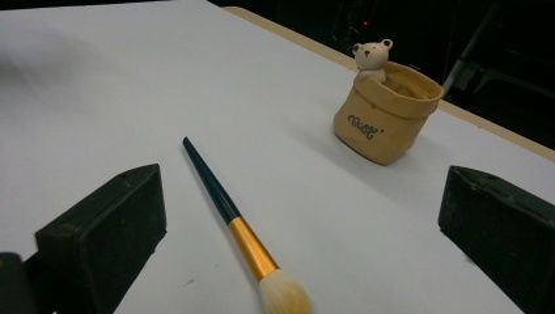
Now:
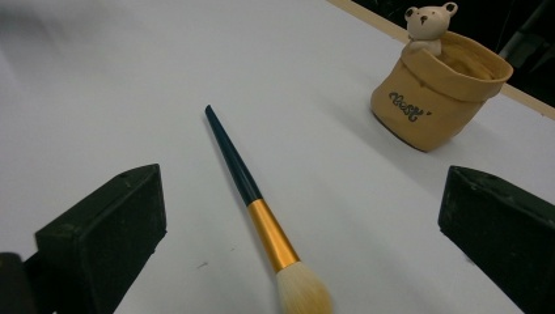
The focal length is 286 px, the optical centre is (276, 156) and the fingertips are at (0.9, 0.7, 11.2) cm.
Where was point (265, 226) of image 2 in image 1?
[245, 241]
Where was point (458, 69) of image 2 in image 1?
[401, 92]
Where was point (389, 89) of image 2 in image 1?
[347, 113]
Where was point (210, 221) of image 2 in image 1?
[193, 241]
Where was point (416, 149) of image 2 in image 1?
[376, 163]
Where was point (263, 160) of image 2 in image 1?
[239, 182]
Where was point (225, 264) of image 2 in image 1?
[210, 280]
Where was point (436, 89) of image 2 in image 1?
[385, 110]
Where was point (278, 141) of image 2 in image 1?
[252, 165]
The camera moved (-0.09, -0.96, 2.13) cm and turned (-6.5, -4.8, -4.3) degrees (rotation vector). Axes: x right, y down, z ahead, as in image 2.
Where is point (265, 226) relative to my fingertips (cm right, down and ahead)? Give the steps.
Same point in image 1: (245, 241)
Lens distortion: small
Corrected for the turn = (245, 241) rotated by (6.5, 4.8, 4.3) degrees = (265, 205)
Shift in y = 205 - 226 = -21 px
Pixels from centre = 205 - 156 = 49 px
Depth = (focal length × move down - pixels from centre × move ahead) / shift = (286 × (-0.96) - 49 × 2.13) / (-21) = (-274.56 - 104.37) / (-21) = -378.93 / (-21) = 18.0 cm
Right of the camera = (x - centre x) × depth / focal length = (265 - 276) × 18.0 / 286 = -0.7 cm
Down from the camera = (y - centre y) × depth / focal length = (226 - 156) × 18.0 / 286 = 4.4 cm
Offset = (right, down, depth) - fingertips = (-0.7, 4.4, 18.0) - (0.9, 0.7, 11.2) = (-1.6, 3.7, 6.8) cm
Between the fingers? no
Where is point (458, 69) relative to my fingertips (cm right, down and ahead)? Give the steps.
Same point in image 1: (401, 92)
Lens distortion: small, but the point shifts too little to triangulate reliably
Estimated depth ≈ 25.0 cm
Right of the camera ≈ 16.1 cm
Down from the camera ≈ -7.7 cm
Offset = (right, down, depth) - fingertips = (16.1, -7.7, 25.0) - (0.9, 0.7, 11.2) = (15.2, -8.4, 13.8) cm
Between the fingers? no
